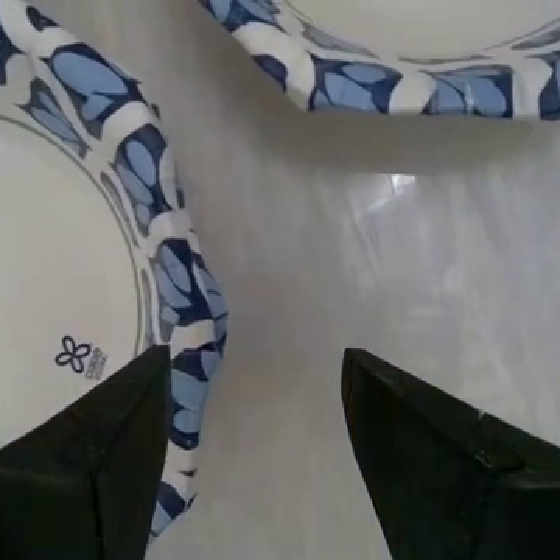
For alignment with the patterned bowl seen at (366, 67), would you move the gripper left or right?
right
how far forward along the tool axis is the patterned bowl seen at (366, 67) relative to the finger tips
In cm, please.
1.9cm
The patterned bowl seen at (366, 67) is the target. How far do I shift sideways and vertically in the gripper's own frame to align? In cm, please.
2.3cm right; 6.1cm up
